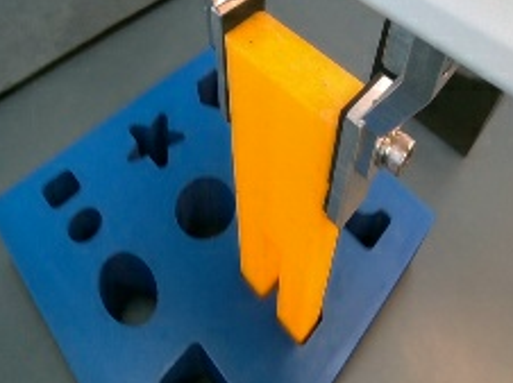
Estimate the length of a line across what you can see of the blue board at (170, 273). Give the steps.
Physical size ≈ 23.0 cm
Opposite edges: (30, 177), (329, 382)
Size in pixels = √((329 - 30)² + (382 - 177)²) = 363 px
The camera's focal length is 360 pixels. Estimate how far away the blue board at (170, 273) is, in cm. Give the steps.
Distance = focal length · physical size / size in pixels = 360 · 23.0 / 363 = 22.8 cm
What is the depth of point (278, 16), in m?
0.452
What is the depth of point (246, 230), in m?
0.185
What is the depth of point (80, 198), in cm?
24.6
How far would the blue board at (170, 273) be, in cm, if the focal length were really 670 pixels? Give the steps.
Distance = focal length · physical size / size in pixels = 670 · 23.0 / 363 = 42.5 cm
